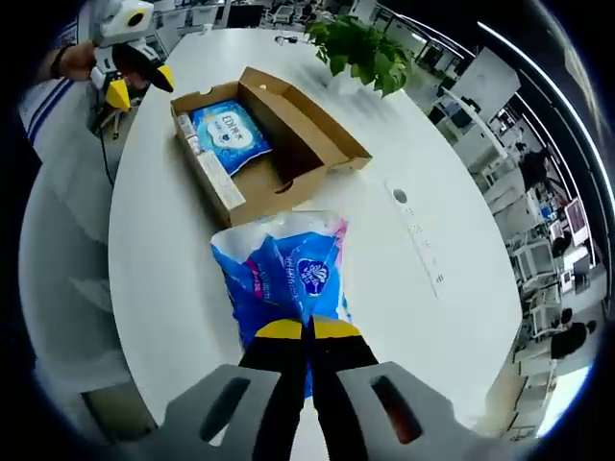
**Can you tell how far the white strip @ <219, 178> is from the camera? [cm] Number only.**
25.1

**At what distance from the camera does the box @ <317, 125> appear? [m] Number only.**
0.428

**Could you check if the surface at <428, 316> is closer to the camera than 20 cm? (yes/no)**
No.

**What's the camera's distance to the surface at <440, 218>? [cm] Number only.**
45.2

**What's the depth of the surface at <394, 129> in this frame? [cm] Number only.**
58.2

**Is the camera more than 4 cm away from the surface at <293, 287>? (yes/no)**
Yes.

